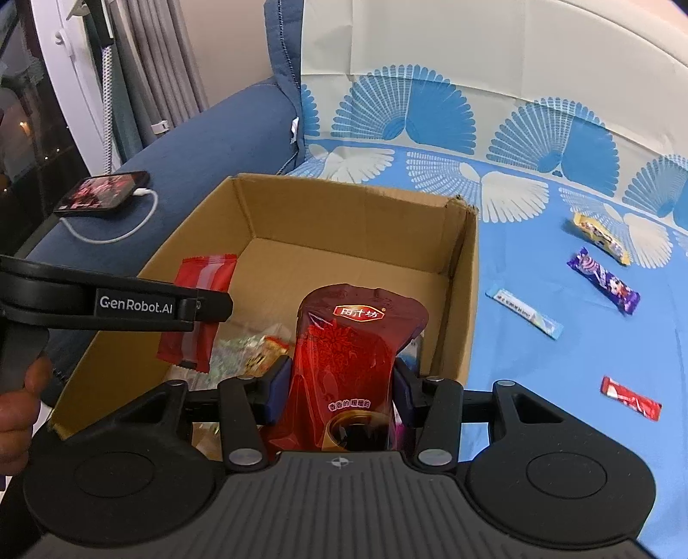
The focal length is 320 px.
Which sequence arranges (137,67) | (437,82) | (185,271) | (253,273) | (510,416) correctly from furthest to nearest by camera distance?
(137,67), (437,82), (253,273), (185,271), (510,416)

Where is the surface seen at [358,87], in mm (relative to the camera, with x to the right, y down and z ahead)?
(31, -371, 516)

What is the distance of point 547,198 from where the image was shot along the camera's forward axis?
1.544 feet

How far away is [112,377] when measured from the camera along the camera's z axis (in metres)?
0.24

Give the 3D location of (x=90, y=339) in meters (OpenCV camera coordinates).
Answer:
(-0.265, 0.054, 0.260)

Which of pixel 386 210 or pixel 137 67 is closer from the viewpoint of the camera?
pixel 386 210

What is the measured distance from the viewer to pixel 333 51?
479mm

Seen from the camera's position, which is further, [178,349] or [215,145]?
[215,145]

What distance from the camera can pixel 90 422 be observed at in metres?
0.21

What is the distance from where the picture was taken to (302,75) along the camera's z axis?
0.52 metres

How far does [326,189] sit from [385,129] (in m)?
0.31

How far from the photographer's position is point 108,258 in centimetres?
28.4

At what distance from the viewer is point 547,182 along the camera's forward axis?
19.21 inches

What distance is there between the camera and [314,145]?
0.60 m

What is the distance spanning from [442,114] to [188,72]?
0.79 m

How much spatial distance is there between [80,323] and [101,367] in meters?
0.20

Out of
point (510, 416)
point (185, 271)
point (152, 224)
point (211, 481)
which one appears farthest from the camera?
point (152, 224)

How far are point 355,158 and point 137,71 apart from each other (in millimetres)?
594

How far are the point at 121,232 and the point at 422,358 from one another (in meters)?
0.35

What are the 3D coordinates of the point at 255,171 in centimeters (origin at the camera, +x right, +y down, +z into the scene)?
(-14.1, -19.0, 49.0)

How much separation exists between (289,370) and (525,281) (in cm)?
36.6

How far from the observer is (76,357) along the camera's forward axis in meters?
0.24

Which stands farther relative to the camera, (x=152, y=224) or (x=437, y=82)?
(x=437, y=82)
